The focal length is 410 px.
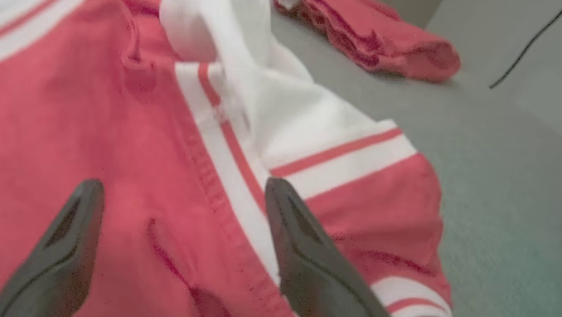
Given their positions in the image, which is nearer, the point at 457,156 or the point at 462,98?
the point at 457,156

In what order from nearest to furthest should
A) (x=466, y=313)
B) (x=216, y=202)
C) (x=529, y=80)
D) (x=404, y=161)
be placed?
(x=216, y=202), (x=404, y=161), (x=466, y=313), (x=529, y=80)

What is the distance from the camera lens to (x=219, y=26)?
5.45 inches

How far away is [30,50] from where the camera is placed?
123mm

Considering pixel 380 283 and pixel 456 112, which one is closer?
pixel 380 283

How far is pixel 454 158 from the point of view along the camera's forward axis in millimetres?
342

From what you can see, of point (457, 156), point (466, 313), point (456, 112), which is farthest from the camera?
point (456, 112)

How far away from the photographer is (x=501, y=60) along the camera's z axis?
96.8 centimetres

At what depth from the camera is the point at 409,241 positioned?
0.486 feet

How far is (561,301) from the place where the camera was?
0.880 feet

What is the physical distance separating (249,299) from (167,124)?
6.0cm

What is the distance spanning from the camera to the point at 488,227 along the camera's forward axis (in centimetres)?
28.6

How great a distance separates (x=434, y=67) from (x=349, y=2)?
0.339 feet

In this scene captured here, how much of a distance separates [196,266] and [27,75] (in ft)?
0.269

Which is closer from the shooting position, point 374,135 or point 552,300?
point 374,135

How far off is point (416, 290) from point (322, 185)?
0.145 feet

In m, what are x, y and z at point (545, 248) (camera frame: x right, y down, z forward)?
(0.167, 0.058, 0.301)

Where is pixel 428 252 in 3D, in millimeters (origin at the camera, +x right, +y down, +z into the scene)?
(50, 33, 154)

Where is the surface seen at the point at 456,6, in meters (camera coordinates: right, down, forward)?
(0.372, -0.331, 0.982)

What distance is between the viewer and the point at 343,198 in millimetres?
141

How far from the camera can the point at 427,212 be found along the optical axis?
152mm

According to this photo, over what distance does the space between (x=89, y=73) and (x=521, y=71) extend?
3.293 ft

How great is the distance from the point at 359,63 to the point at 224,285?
32.6 centimetres
